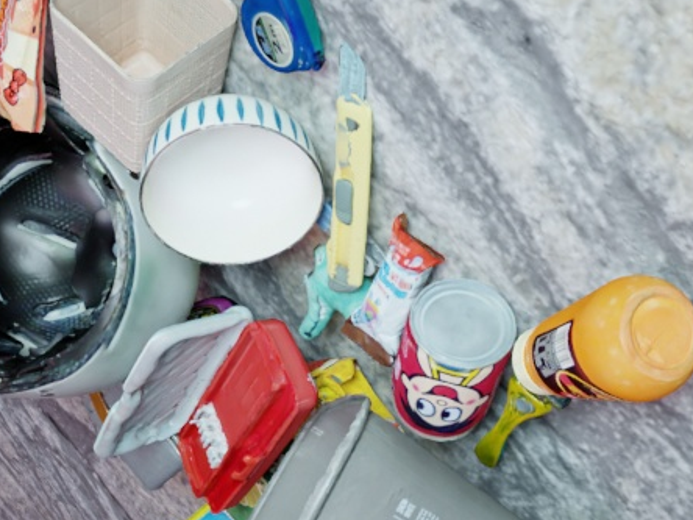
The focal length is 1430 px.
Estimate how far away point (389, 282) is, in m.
0.894
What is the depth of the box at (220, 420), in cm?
103.0
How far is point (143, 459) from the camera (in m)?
1.179
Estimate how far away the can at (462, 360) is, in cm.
89.0
